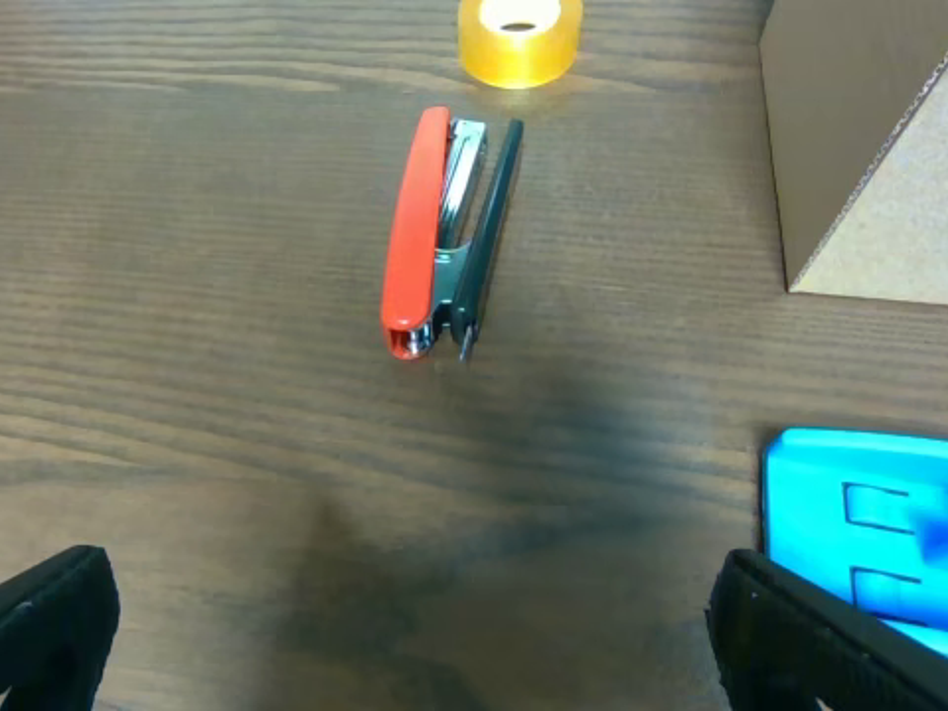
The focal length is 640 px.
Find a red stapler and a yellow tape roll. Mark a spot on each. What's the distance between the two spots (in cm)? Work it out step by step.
Red stapler: at (441, 237), depth ≈ 21.3 cm
Yellow tape roll: at (520, 42), depth ≈ 25.8 cm
Gap across the image ≈ 9.4 cm
Depth gap = 25.8 - 21.3 = 4.5 cm
Straight-line distance = √(gap across the image² + depth gap²) = √(9.4² + 4.5²) = 10.4 cm
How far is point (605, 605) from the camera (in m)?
0.169
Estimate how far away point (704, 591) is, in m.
0.169
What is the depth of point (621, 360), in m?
0.205
